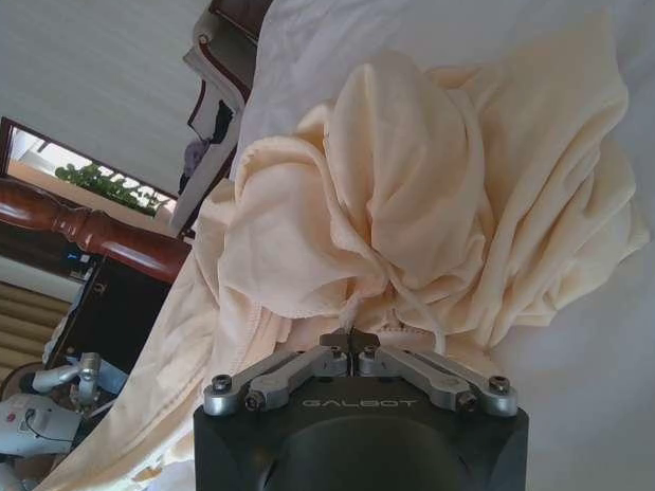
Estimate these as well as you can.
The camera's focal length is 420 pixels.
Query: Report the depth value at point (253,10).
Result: About 112.6 inches.
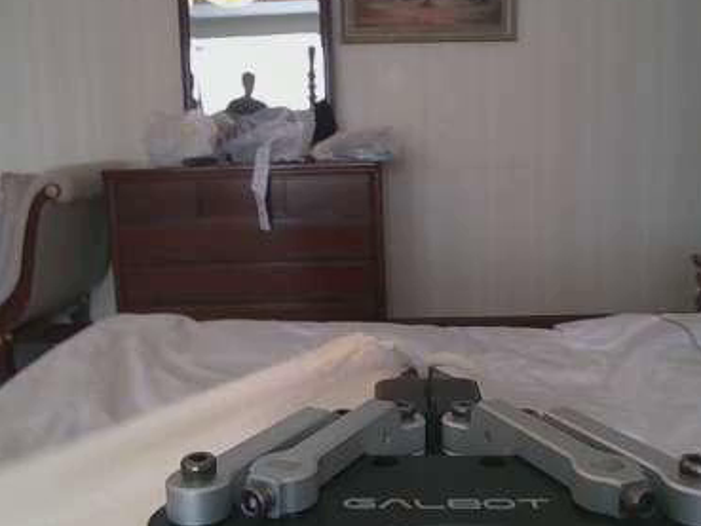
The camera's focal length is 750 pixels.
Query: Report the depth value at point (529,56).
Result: About 132.2 inches.
